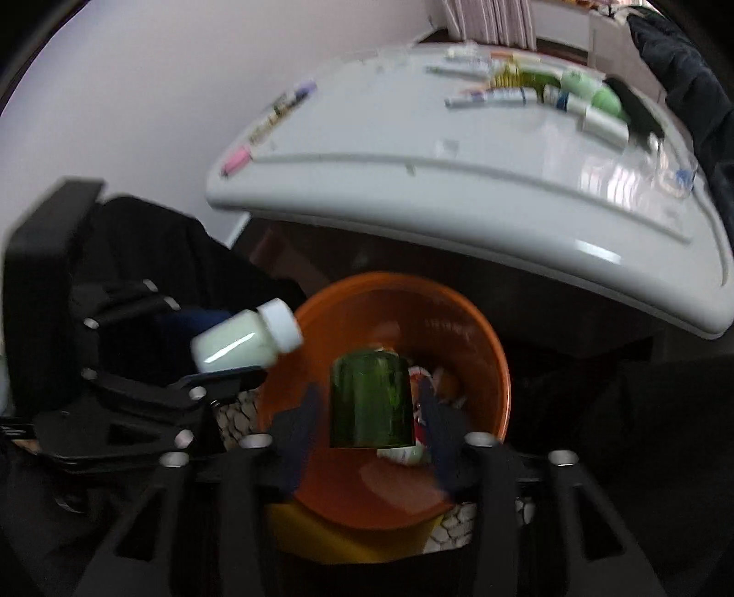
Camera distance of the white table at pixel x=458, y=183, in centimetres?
19.3 cm

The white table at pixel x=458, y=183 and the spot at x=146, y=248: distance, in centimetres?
29.4 cm

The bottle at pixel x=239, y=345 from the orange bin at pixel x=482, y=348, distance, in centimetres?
20.3 cm

